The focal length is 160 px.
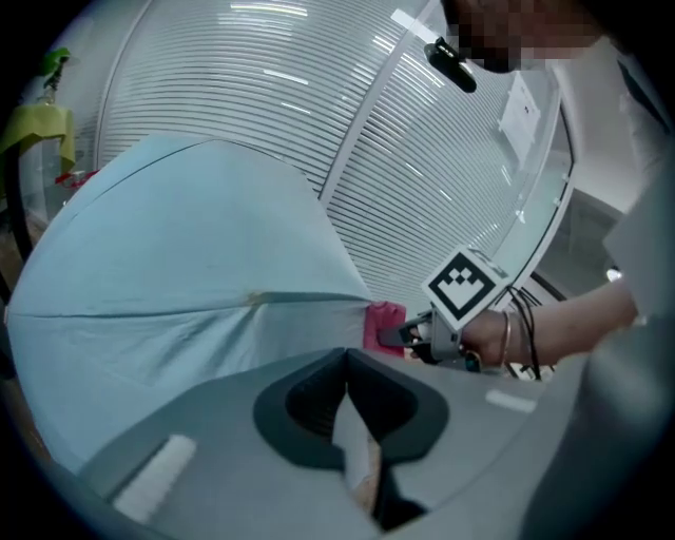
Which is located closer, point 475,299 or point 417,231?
point 475,299

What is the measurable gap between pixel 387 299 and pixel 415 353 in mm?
704

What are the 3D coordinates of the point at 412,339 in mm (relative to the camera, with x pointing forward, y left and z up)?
(194, -99, -95)

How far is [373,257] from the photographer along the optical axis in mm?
714

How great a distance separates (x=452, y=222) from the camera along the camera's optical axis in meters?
0.683

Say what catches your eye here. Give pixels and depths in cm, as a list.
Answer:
- cloth [382, 322]: 23.9 cm

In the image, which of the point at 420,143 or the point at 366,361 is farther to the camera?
the point at 420,143

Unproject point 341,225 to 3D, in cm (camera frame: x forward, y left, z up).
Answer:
(60.6, -0.5, 17.0)

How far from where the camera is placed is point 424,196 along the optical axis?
0.593 meters

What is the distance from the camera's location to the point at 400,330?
20.7 centimetres

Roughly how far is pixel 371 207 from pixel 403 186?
0.502 feet

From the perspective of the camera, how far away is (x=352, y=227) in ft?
2.031

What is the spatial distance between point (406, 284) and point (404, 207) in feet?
1.407

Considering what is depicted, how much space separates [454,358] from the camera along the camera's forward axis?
0.447ft

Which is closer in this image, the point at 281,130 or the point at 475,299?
the point at 475,299

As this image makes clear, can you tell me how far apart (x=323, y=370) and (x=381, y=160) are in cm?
62.4

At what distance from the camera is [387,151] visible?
47.6 cm

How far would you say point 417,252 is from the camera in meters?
0.744
